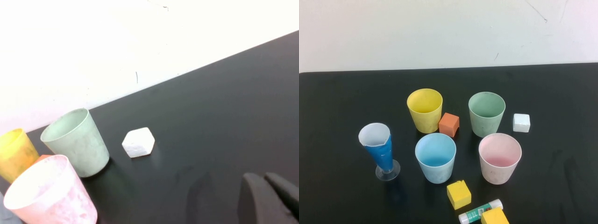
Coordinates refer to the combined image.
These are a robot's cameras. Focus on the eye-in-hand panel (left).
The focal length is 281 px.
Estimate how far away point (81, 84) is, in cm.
65.9
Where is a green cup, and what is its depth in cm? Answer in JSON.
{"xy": [77, 142], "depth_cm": 38.9}
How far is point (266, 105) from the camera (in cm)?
37.0
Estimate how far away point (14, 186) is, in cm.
32.8
